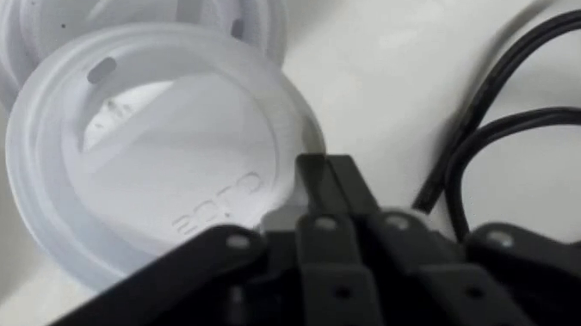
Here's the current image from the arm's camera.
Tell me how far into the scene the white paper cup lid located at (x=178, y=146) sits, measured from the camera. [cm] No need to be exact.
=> 18 centimetres
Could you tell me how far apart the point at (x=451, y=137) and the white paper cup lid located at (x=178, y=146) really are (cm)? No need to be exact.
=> 15 centimetres
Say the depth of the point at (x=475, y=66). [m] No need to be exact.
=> 0.27 metres
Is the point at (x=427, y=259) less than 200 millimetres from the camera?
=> Yes
